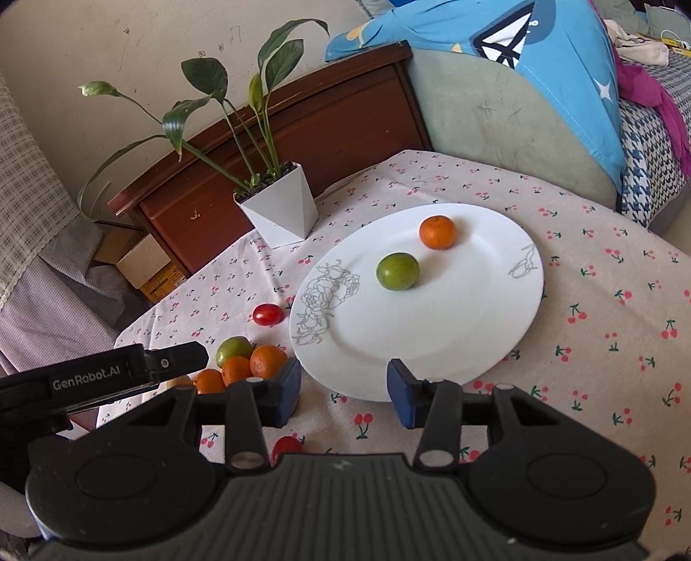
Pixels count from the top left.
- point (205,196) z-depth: 41 centimeters
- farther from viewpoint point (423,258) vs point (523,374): Point (423,258)
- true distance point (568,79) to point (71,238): 80 centimeters
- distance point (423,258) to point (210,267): 32 centimeters
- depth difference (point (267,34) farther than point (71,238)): 14 centimeters
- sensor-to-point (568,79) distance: 20 centimeters
